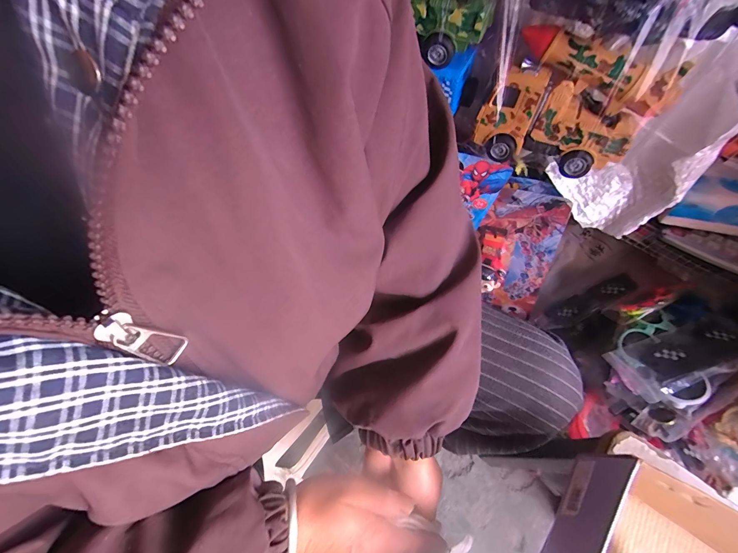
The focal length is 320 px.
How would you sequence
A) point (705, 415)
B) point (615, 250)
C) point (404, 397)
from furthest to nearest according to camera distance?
point (615, 250)
point (705, 415)
point (404, 397)

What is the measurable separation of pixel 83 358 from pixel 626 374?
54.1 cm

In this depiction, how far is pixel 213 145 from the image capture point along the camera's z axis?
11.8 cm

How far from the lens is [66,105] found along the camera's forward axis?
0.092 m

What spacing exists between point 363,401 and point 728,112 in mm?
433

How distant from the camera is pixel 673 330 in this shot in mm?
443

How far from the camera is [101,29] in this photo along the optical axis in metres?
0.080

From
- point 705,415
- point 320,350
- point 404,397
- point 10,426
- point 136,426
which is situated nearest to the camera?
point 10,426

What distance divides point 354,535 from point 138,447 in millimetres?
214

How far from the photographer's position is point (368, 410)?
27.7 centimetres

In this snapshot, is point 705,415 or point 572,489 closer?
point 572,489

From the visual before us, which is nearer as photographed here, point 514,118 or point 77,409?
point 77,409

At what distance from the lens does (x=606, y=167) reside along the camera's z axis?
1.078 ft

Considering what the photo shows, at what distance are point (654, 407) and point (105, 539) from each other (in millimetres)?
564

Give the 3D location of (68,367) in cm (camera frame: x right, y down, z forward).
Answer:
(-9.3, 2.8, 10.0)

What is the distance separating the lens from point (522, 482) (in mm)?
664

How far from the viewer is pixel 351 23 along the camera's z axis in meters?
0.132

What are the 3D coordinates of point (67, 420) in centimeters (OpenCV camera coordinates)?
(-9.5, 4.5, 10.1)

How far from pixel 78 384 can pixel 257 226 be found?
0.259ft

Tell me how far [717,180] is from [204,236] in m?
0.553

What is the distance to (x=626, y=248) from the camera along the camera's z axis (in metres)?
0.499

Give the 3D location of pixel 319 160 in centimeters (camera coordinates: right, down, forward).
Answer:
(-2.5, -5.8, 16.1)

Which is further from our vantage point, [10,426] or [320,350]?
[320,350]
